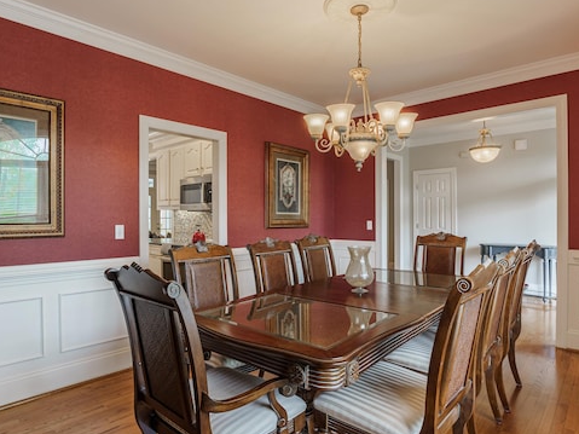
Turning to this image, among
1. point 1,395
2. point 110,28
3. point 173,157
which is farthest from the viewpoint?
point 173,157

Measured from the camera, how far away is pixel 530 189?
5810 mm

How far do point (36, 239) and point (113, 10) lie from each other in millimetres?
1656

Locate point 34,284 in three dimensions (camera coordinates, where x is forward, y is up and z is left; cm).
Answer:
(267, -46, 174)

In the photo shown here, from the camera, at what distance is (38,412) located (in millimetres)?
2440

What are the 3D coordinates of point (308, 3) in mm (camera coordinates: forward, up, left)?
(2602, 1395, -125)

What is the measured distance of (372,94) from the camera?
15.0 feet

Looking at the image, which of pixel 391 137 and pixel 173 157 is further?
pixel 173 157

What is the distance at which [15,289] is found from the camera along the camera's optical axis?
2.59 meters

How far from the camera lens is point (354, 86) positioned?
4.24 metres

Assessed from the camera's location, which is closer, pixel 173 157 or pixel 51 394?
pixel 51 394

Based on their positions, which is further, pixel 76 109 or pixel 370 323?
pixel 76 109

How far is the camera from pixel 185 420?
4.51 ft

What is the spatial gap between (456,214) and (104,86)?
215 inches

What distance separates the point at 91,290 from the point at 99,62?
174 centimetres

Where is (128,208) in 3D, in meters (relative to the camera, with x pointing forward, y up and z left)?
(3.17, 0.07, 1.30)

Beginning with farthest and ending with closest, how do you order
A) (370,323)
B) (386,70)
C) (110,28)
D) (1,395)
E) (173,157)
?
(173,157) → (386,70) → (110,28) → (1,395) → (370,323)

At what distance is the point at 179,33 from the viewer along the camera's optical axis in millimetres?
3030

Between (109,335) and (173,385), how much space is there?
6.44 feet

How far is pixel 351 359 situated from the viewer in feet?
4.76

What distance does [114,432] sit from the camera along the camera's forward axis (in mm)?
2227

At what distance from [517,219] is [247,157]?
4244 mm

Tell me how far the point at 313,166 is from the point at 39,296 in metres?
3.36
